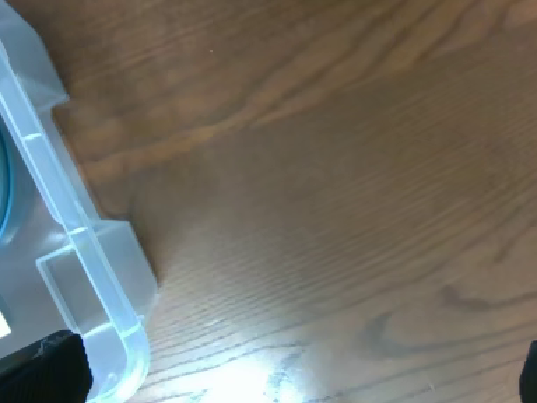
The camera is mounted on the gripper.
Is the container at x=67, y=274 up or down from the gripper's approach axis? Down.
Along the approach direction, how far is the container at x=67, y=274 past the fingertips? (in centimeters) 21.9 cm.
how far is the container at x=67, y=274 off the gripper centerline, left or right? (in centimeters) 17.7 cm to the left.
